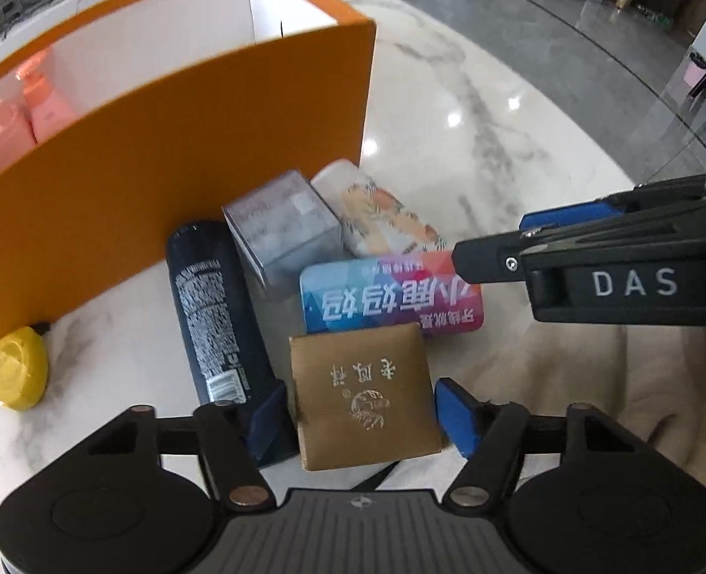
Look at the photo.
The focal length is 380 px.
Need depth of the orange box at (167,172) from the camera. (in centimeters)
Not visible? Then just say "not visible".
15.0
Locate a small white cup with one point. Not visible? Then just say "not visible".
not visible
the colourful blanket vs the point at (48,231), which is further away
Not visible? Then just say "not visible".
not visible
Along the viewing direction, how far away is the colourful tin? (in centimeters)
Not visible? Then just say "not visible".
15.6
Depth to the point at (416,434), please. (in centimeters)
12.9
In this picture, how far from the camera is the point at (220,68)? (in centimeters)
12.2
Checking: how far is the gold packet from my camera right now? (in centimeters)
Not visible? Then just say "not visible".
13.4
